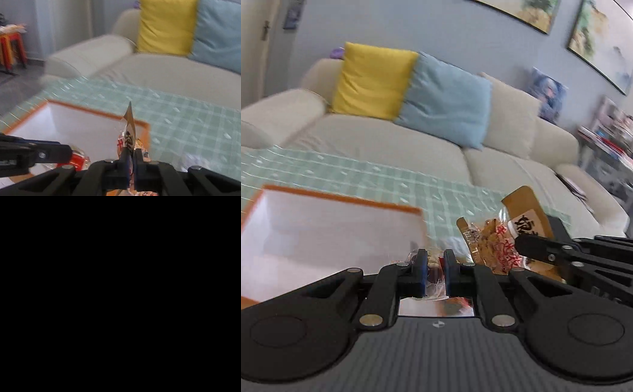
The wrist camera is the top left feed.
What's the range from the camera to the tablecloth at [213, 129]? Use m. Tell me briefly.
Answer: From the lens, the tablecloth at [213, 129] is about 0.536 metres away.
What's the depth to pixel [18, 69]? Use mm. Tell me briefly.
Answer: Pixel [18, 69] has a depth from the camera of 2475 millimetres.
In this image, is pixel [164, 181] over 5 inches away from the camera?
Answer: no
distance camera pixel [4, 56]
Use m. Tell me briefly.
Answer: Relative to the camera, pixel [4, 56] sits at a depth of 2.253 metres.
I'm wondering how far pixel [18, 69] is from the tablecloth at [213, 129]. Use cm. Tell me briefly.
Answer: Pixel [18, 69] lies at a distance from the tablecloth at [213, 129] of about 264.0 centimetres.
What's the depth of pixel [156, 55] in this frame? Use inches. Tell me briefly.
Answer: In this image, the depth of pixel [156, 55] is roughly 45.5 inches.
